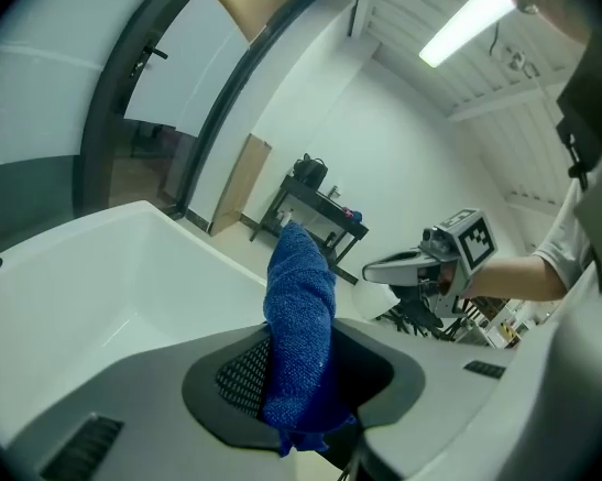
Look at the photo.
Guess how far the spot at pixel x=241, y=312 is from the lens.
A) 313mm B) 557mm C) 175mm D) 994mm
=> B) 557mm
The spot at pixel x=348, y=206 and the spot at pixel x=314, y=290: which one is nearer to the camera?
A) the spot at pixel x=314, y=290 B) the spot at pixel x=348, y=206
=> A) the spot at pixel x=314, y=290
Who is nearer to the camera, the spot at pixel x=336, y=151 or the spot at pixel x=228, y=124?
A) the spot at pixel x=336, y=151 B) the spot at pixel x=228, y=124
=> B) the spot at pixel x=228, y=124
how far apart the spot at pixel x=336, y=151 and the spot at pixel x=263, y=154
A) 1359mm B) 802mm
=> B) 802mm
What's the camera depth reading for the spot at pixel x=157, y=237?
A) 1942mm B) 498mm C) 253mm D) 984mm
=> B) 498mm
What is the distance between the camera and the spot at pixel x=263, y=154?
A) 696mm B) 321mm C) 1508mm
=> C) 1508mm
